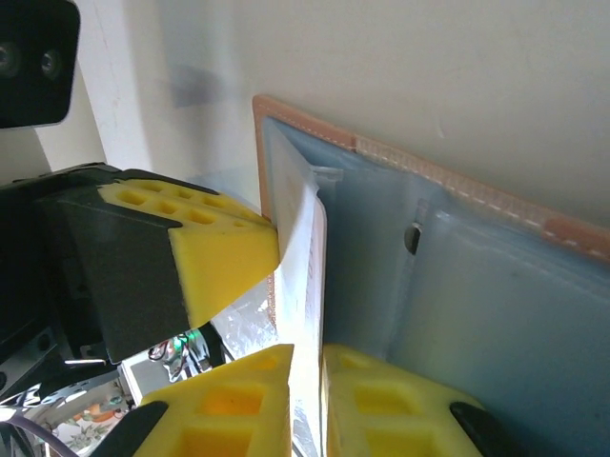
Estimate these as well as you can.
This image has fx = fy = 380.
Q: When you look at this photo, can you tell me which of the two, the surface at (466, 183) or the inserted card seen at (303, 248), is positioned farther away from the camera that took it?
A: inserted card seen at (303, 248)
Q: What distance is the surface at (476, 367) from the camera at? In cm, please.
A: 7.8
Q: Looking at this photo, would you say the surface at (400, 388) is nearer to the camera than the surface at (119, 286)?
A: yes
